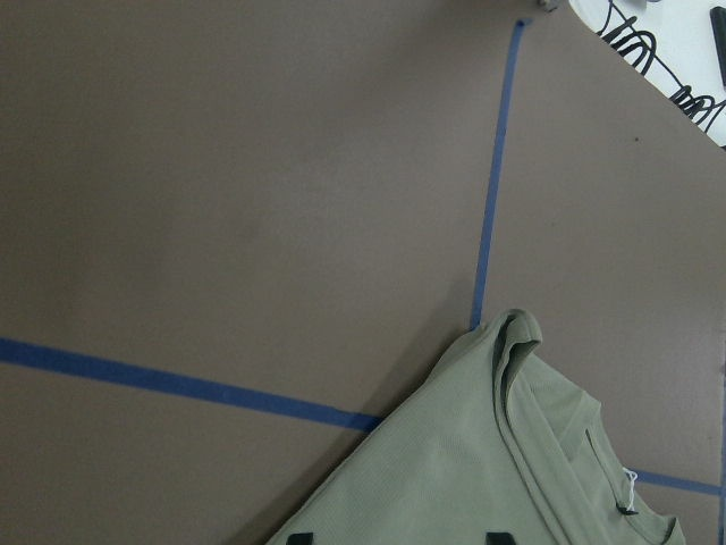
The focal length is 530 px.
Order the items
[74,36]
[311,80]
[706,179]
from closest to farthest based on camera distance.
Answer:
[74,36], [311,80], [706,179]

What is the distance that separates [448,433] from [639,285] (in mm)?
275

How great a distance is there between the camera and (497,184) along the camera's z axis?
403mm

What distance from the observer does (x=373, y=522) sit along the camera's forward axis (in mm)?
308

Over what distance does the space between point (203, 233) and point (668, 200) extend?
0.494 meters

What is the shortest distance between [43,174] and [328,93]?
16.5 centimetres

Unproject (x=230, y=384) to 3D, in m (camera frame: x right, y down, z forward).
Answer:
(-0.068, 0.056, 0.271)

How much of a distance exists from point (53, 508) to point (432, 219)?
26.5cm

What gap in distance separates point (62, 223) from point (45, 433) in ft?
0.300

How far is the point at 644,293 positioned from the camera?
50.7 centimetres

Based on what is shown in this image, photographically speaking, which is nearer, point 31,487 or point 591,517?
point 31,487

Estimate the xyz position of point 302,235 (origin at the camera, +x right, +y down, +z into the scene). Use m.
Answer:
(-0.035, -0.023, 0.303)

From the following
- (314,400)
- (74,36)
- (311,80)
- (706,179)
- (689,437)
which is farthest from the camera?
(706,179)

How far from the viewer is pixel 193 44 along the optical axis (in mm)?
280

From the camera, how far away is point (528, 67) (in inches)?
17.36

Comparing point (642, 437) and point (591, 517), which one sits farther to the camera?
point (642, 437)

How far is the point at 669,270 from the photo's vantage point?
1.768 ft

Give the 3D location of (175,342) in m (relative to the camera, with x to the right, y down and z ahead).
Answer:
(-0.092, 0.033, 0.258)

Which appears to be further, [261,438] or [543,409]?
[543,409]

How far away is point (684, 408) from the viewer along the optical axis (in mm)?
527

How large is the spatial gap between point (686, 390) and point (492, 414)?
288mm

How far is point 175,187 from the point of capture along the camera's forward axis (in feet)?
0.874

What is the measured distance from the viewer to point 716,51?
910 millimetres
